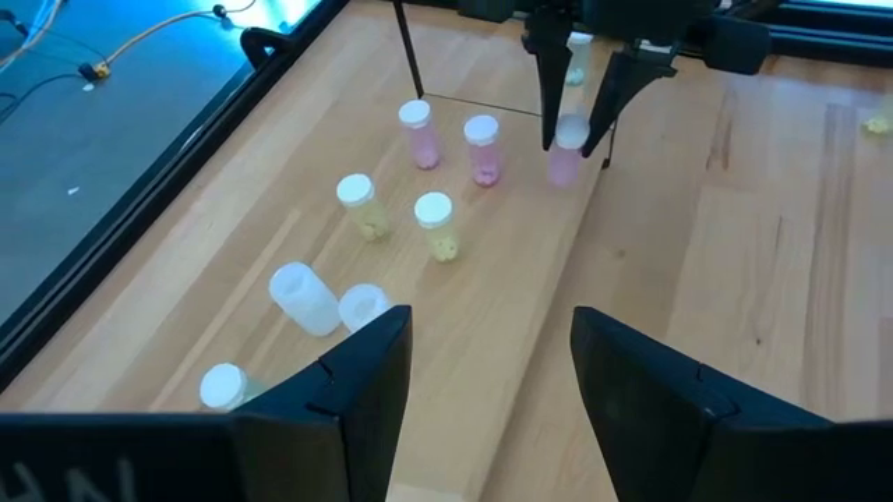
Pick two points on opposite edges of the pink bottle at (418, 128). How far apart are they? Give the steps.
Actual span ≈ 6.3 cm
Edges: (412, 100), (427, 168)
Apparent span = √((427 - 412)² + (168 - 100)²) = 70 px
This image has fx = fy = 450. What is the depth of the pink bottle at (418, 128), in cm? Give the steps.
Distance = focal length × actual span / apparent span = 450 × 6.3 / 70 = 40.5 cm
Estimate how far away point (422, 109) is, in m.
0.372
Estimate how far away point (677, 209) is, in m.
0.414
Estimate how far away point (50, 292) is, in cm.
43.9
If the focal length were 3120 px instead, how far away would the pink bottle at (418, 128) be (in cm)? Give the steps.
Distance = focal length × actual span / apparent span = 3120 × 6.3 / 70 = 280.8 cm
